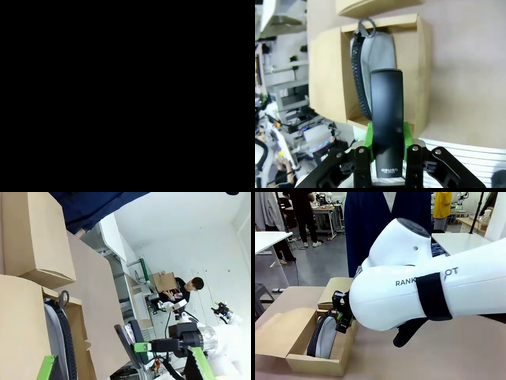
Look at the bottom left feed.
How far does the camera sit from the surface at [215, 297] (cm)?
It's about 351.0 cm away.

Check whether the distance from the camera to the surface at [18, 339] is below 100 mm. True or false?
False.

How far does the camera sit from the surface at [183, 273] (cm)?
Depth: 373.7 cm.

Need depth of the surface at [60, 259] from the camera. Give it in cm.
It's 52.0 cm away.

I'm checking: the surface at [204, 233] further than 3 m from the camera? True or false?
True.

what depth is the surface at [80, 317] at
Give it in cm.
Close to 58.4 cm.

